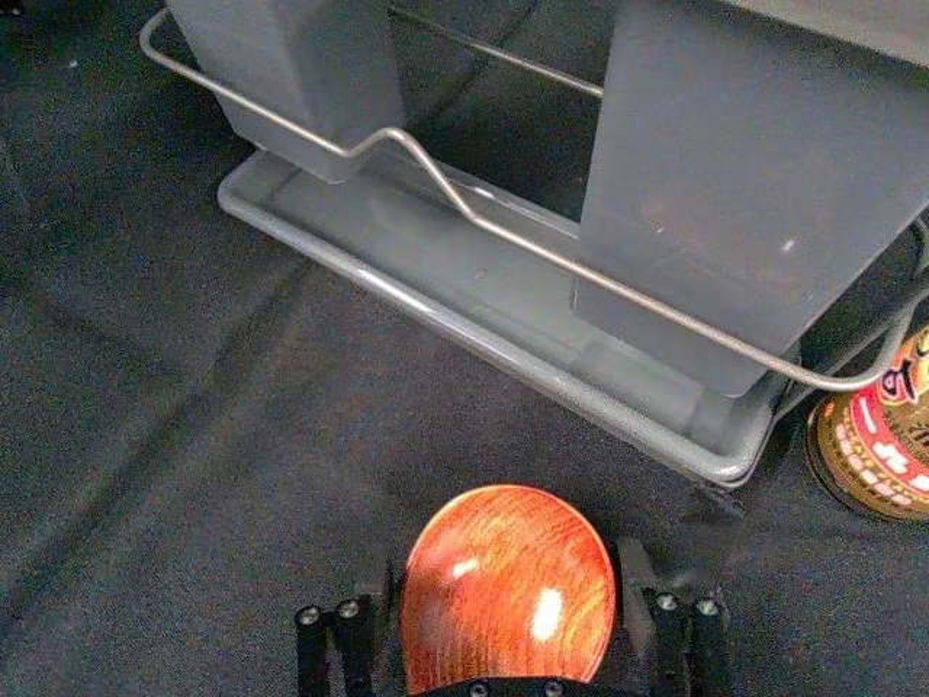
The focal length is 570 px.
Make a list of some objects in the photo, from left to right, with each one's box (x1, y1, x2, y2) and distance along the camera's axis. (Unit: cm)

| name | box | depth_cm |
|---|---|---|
| gray plastic dish rack | [141, 0, 926, 488] | 22.5 |
| gray plastic container | [167, 0, 404, 183] | 17.2 |
| gray plastic container | [219, 148, 785, 488] | 23.6 |
| gray plastic container | [575, 0, 929, 396] | 10.5 |
| brown labeled jar | [806, 327, 929, 521] | 16.2 |

